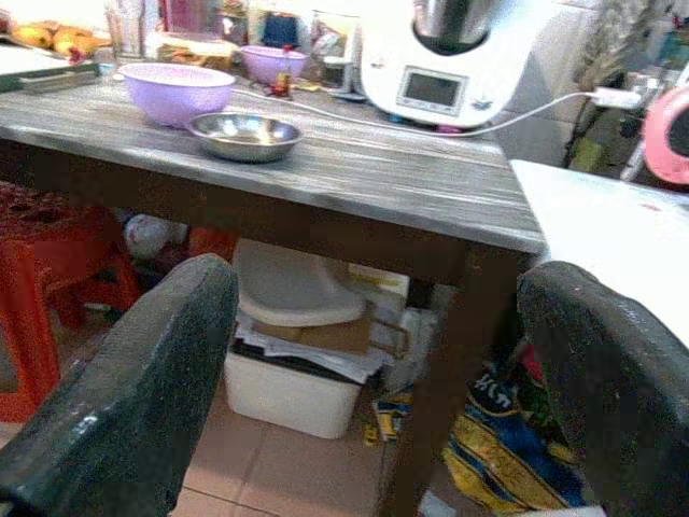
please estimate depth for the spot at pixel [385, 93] 31.0 inches
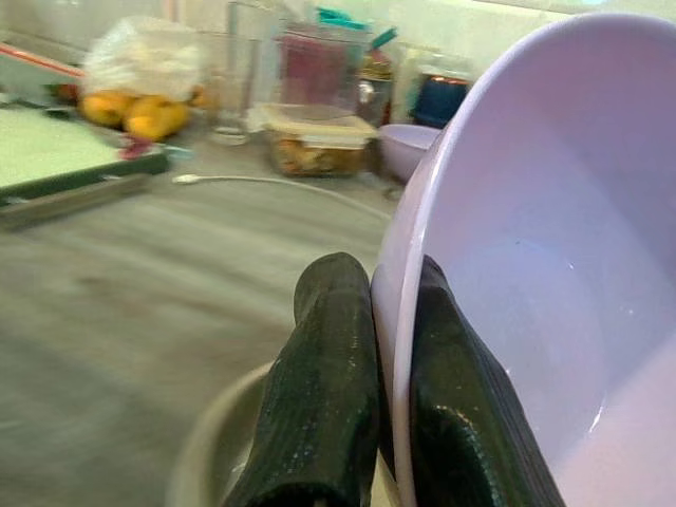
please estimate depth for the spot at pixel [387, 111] 28.1 inches
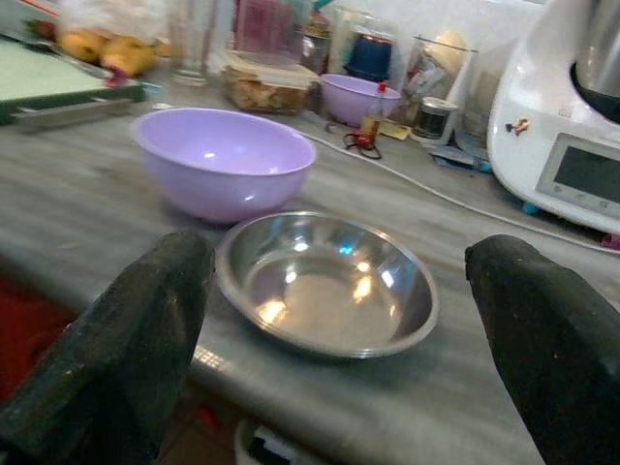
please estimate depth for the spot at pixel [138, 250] 10.6 inches
